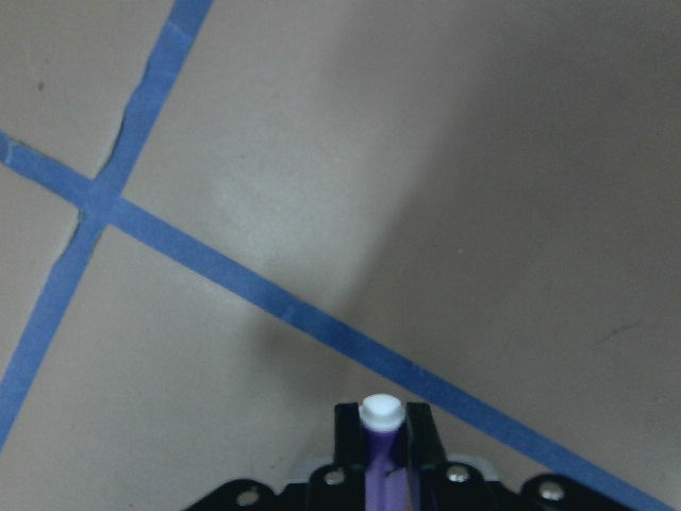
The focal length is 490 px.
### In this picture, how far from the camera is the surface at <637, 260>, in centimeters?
About 16.2 centimeters.

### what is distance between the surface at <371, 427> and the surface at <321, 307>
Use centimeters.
Best guess: 4.4 centimeters.

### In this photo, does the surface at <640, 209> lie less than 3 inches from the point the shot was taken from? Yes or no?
No

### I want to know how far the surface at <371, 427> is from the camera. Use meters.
Its depth is about 0.139 meters.

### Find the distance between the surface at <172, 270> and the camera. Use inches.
Its depth is about 6.5 inches.

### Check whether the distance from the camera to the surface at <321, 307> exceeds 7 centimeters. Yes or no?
Yes

